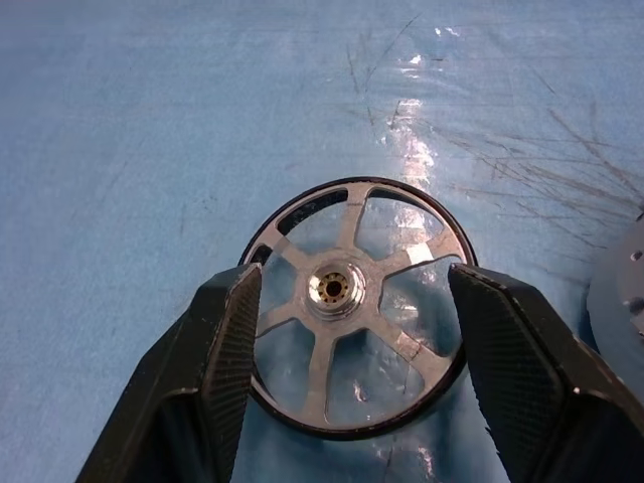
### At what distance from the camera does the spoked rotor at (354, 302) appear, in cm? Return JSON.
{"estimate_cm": 11.8}

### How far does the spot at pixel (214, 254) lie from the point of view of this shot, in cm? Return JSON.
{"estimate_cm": 16.9}

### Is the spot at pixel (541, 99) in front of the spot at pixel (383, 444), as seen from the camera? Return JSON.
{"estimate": false}

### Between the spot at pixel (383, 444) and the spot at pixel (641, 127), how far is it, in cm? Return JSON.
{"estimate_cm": 17.7}

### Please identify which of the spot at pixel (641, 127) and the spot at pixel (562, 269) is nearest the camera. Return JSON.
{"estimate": "spot at pixel (562, 269)"}

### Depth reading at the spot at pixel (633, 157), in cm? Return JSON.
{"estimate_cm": 16.7}

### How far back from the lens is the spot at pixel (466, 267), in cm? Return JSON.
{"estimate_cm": 11.1}

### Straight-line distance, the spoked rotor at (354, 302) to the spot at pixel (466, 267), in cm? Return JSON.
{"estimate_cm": 3.3}

